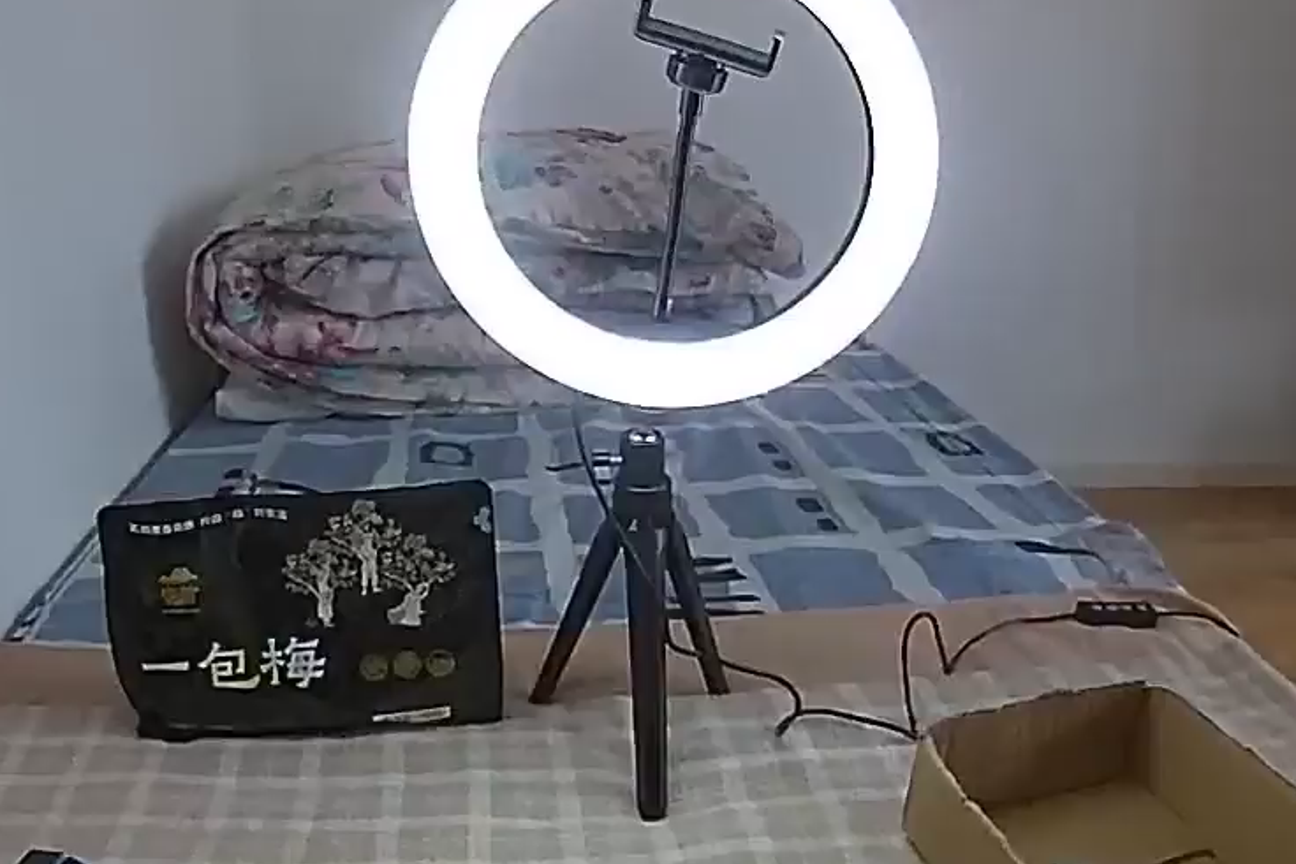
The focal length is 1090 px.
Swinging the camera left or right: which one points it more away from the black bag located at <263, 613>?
Right.
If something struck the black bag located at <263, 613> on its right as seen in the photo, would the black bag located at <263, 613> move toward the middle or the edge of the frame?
The edge.
